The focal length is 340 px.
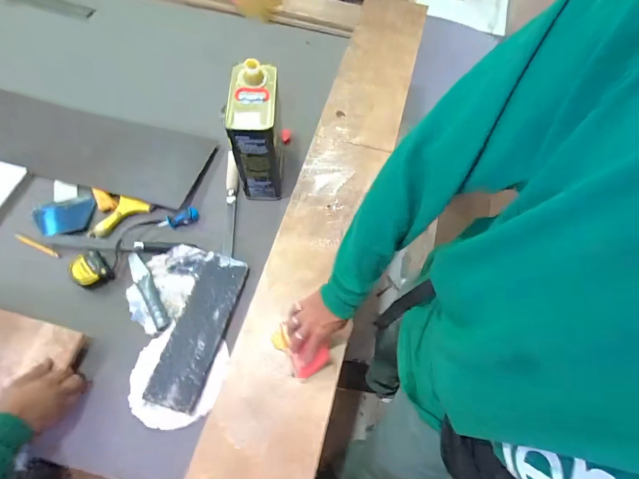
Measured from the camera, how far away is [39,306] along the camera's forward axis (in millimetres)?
687

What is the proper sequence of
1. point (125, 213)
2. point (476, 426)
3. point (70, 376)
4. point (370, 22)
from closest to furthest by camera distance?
point (476, 426), point (70, 376), point (125, 213), point (370, 22)

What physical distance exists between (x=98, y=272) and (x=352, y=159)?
0.62m

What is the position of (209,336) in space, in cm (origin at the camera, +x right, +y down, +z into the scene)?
(-21.5, 19.0, 67.3)

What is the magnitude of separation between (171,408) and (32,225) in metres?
0.52

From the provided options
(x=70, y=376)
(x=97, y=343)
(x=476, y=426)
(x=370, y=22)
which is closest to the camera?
(x=476, y=426)

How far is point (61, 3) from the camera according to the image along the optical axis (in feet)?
3.59

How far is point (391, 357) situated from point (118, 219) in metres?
0.75

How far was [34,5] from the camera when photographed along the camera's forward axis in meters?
1.07

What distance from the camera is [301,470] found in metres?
0.58

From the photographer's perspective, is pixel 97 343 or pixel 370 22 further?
pixel 370 22

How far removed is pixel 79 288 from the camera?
711 mm

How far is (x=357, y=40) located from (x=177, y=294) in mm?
869

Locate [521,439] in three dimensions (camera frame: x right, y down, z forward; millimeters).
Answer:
(142, 140, 242)

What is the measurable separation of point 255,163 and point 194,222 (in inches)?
8.50

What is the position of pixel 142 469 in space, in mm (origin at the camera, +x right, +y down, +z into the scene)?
(-305, 398, 595)

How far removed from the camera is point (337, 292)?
0.54 m

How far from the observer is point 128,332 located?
70.3 cm

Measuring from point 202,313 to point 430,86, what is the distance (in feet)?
3.97

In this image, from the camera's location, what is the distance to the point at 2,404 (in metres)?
0.52

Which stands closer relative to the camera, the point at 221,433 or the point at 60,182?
the point at 221,433

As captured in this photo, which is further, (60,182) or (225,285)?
(60,182)

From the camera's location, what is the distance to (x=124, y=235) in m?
0.76
